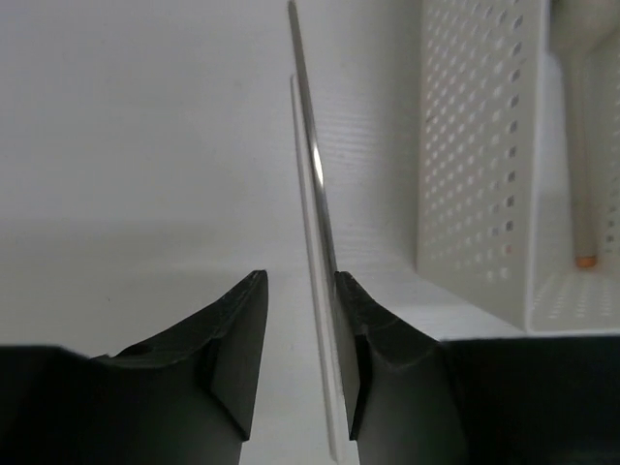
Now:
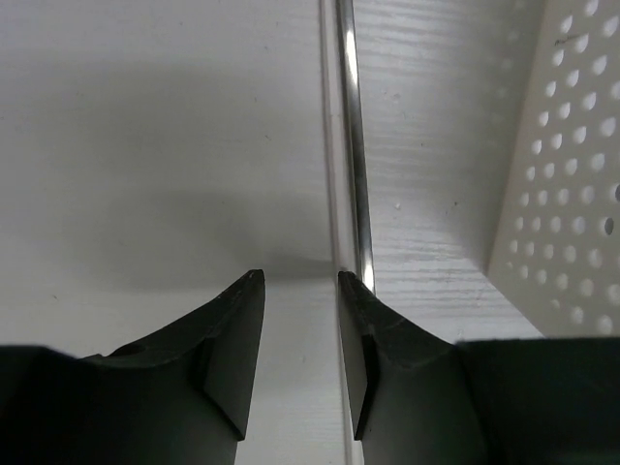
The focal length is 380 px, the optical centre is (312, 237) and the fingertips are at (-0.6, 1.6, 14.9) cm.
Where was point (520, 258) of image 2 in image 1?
[440, 254]
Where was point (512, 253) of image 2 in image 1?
[433, 250]
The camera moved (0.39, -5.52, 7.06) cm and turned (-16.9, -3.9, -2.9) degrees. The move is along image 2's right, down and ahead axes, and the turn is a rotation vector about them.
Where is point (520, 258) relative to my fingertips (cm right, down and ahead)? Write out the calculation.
Same point in image 1: (440, 254)
Lens distortion: small
Without the rotation = (440, 254) rotated by (16.9, 3.9, 2.9) degrees = (476, 146)
Parallax in y = 146 - 258 = -112 px
Pixels from centre = 146 - 237 = -91 px
Depth = (focal length * move down - pixels from centre * move ahead) / parallax = (380 * (-5.52) - (-91) * 7.06) / (-112) = (-2097.6 - (-642.46)) / (-112) = -1455.14 / (-112) = 13.0 cm
Right of the camera = (x - centre x) * depth / focal length = (520 - 312) * 13.0 / 380 = 7.1 cm
Down from the camera = (y - centre y) * depth / focal length = (258 - 237) * 13.0 / 380 = 0.7 cm
From the fingertips = (right, down, depth) - fingertips = (7.1, 0.7, 13.0) - (-0.6, 1.6, 14.9) = (7.7, -0.9, -1.9) cm
Would closing now pinch that exact spot? no
